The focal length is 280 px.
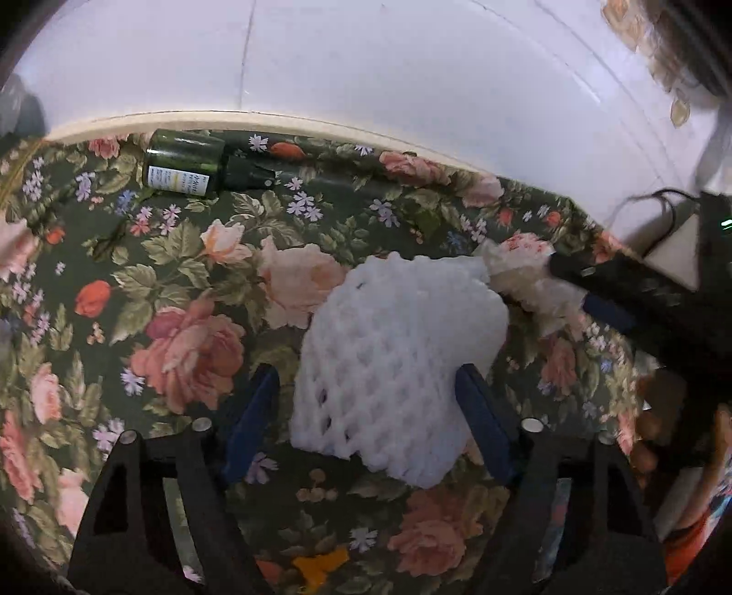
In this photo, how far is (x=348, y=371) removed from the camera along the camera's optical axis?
3.47 inches

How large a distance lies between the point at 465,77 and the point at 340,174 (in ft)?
0.373

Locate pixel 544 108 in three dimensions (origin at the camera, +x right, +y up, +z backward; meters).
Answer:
(0.134, 0.141, -0.145)

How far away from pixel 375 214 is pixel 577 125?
0.192 m

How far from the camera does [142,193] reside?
5.71 inches

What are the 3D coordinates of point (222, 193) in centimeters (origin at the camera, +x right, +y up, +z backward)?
(-9.8, 6.9, -16.4)

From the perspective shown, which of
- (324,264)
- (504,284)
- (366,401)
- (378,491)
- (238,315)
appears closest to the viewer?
(366,401)

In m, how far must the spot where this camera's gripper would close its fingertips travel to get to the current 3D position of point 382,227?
0.098

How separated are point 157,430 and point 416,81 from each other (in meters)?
0.241

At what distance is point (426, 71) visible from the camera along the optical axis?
0.134 metres

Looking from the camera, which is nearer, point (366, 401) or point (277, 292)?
point (366, 401)

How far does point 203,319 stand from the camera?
12.2cm

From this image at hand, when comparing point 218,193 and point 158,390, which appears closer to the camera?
point 158,390

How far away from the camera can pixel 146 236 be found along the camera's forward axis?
0.132m

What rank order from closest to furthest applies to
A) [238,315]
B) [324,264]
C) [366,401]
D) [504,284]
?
[366,401], [238,315], [324,264], [504,284]

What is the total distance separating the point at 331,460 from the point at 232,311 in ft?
0.287

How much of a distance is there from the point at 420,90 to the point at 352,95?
4.5 centimetres

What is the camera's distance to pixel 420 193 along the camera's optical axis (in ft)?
0.670

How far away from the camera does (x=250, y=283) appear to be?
0.141m

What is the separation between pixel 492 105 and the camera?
152 mm

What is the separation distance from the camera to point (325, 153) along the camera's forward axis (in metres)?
0.172

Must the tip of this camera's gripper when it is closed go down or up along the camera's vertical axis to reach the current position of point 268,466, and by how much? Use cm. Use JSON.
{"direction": "down", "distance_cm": 4.0}

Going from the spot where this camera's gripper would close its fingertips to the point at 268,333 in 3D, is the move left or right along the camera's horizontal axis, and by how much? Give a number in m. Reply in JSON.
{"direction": "left", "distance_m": 0.048}

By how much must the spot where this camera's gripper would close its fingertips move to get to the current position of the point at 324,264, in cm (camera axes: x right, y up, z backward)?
(-2.4, 5.2, -2.8)

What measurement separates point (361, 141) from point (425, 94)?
57 millimetres

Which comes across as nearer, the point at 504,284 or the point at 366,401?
the point at 366,401

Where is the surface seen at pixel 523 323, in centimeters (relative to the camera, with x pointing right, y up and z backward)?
(11.8, -2.1, -18.7)
